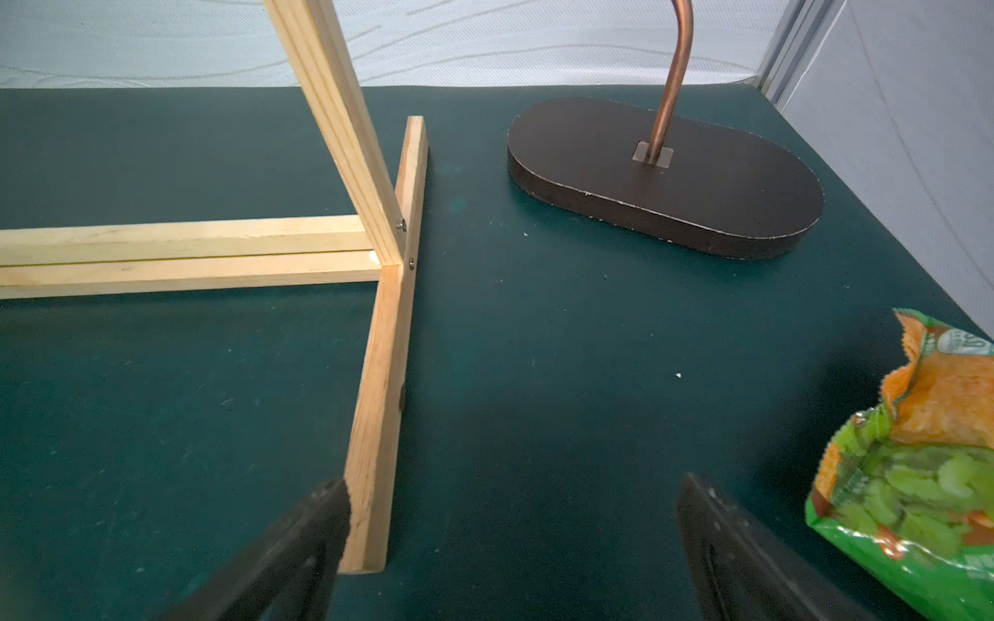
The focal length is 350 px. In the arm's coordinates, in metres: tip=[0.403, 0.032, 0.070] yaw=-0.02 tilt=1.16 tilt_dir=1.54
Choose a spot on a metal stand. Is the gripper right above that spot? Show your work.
Metal stand: pixel (662, 177)
Spot straight below the gripper: (503, 537)
Gap right in the picture ~ 0.110 m
Gap up in the picture ~ 0.203 m
Picture right, in the arm's axes = (cos(yaw), sin(yaw)) = (cos(-0.02), sin(-0.02)) = (1.000, -0.020)
Picture up, in the arm's axes = (-sin(yaw), cos(yaw)) = (0.020, 1.000)
Move = gap right * picture right + gap up * picture up = 0.110 * (1.000, -0.020) + 0.203 * (0.020, 1.000) = (0.114, 0.201) m
Target = tip + move = (0.403, 0.032) + (0.114, 0.201) = (0.517, 0.233) m
Length of the move = sqrt(0.114**2 + 0.201**2) = 0.231 m
Lined up (within 0.02 m)? 0.231 >= 0.02, so no
